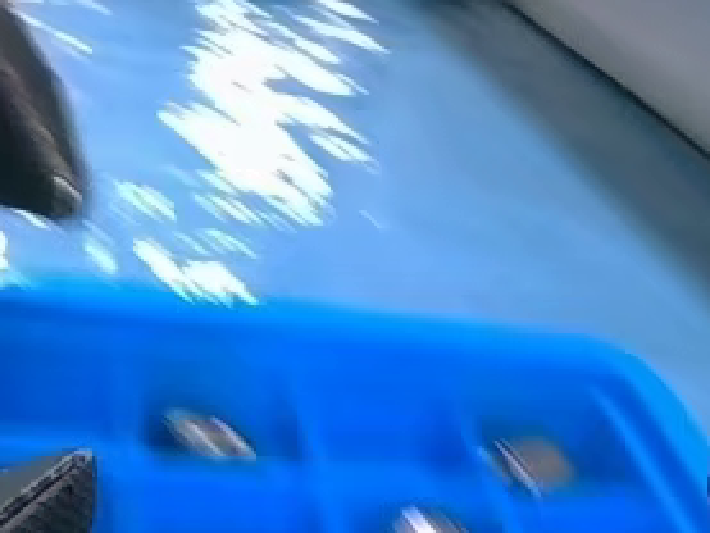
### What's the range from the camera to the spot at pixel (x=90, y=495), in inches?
3.8 inches

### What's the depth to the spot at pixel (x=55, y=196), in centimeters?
12.9 centimeters

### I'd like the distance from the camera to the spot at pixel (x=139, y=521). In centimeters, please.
24.9 centimeters

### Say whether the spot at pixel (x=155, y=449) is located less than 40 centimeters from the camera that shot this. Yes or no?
Yes

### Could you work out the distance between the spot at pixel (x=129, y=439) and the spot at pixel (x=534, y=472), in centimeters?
12.4 centimeters

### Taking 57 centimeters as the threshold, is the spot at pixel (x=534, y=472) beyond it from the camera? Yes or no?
No

